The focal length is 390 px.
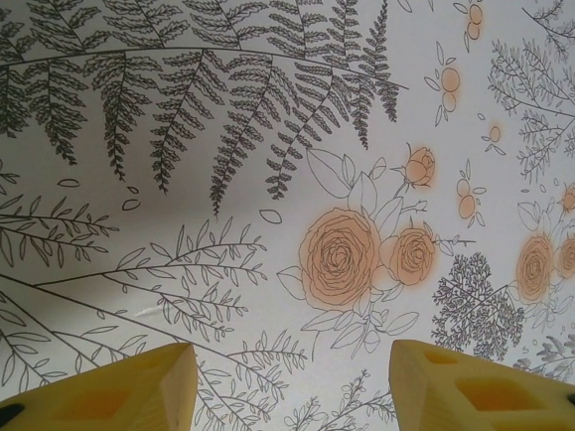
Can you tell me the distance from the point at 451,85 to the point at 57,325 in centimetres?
18.1

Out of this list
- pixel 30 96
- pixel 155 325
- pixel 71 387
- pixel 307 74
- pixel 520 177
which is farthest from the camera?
pixel 520 177

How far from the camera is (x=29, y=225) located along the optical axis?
0.10 meters

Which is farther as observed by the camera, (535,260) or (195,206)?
(535,260)

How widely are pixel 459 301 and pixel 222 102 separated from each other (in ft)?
0.49

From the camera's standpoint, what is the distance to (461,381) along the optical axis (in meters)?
0.07

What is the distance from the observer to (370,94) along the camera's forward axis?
0.15m

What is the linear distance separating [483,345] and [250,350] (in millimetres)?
140

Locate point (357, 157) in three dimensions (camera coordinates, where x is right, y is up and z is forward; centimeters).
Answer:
(2.7, 2.3, 15.3)

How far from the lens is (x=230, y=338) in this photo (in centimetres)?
13.1

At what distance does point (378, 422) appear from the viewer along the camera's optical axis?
170 millimetres

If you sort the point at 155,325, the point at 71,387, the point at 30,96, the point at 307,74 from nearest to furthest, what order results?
1. the point at 71,387
2. the point at 30,96
3. the point at 155,325
4. the point at 307,74

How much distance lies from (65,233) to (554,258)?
10.42 inches

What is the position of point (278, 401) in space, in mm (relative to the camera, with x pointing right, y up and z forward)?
(-3, -69, 143)

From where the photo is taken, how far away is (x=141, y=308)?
11.5 centimetres

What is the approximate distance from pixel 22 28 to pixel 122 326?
8.3 cm

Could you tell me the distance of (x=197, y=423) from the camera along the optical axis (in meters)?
0.13

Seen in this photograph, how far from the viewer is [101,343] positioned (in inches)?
4.35

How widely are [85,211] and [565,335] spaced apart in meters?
0.29

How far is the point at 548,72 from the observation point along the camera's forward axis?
0.721 ft

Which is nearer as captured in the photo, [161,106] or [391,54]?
[161,106]

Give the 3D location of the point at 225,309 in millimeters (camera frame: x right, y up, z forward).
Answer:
(-21, -31, 129)

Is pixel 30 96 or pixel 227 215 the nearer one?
pixel 30 96
